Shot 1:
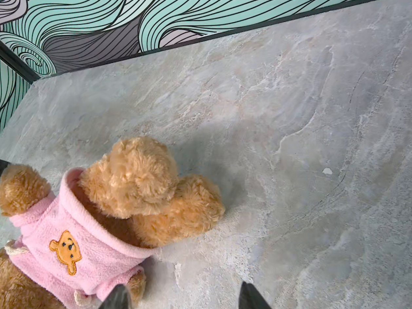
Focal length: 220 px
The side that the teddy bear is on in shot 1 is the left.
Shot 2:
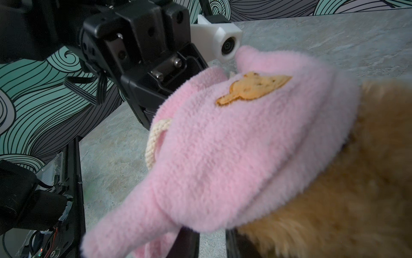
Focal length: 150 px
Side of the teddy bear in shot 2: right.
